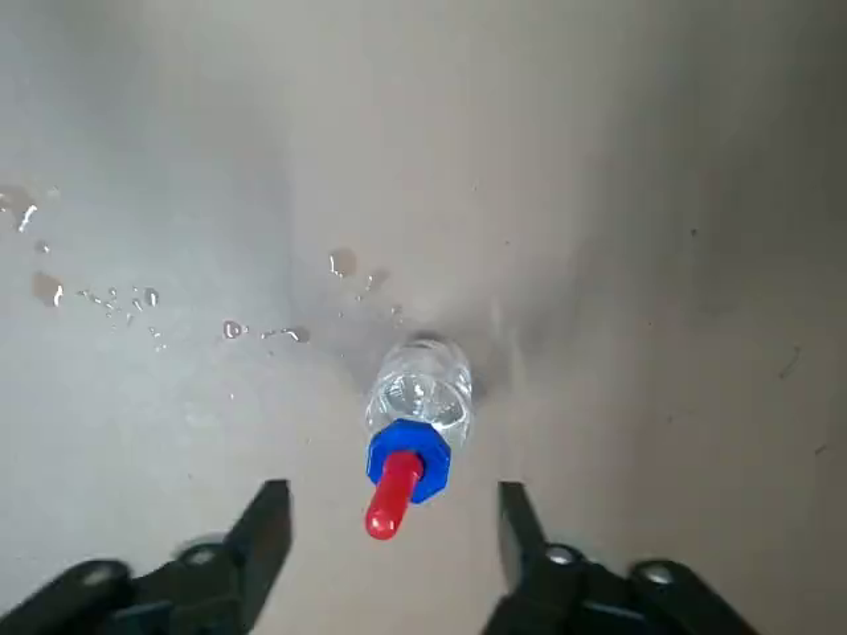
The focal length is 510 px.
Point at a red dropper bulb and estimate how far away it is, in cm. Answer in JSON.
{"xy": [404, 468], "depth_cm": 19.9}
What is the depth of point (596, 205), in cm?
28.4
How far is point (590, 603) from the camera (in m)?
0.094
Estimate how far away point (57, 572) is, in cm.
37.6
